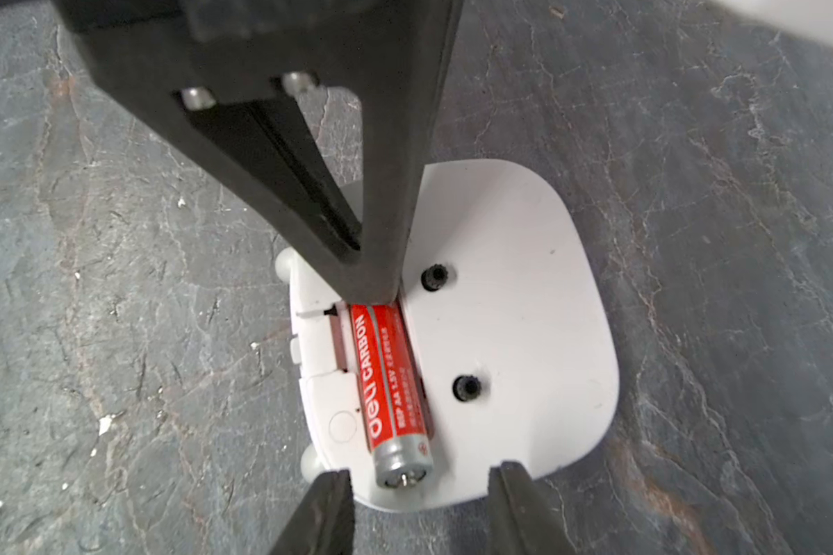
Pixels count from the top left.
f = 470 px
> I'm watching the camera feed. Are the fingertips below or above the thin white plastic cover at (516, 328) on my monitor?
The fingertips appear below the thin white plastic cover at (516, 328) in the photo.
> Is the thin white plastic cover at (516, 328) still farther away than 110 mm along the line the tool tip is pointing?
no
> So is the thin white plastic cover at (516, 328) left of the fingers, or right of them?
Pretty sure it's right.
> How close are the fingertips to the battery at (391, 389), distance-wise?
Looks like 3.5 cm.
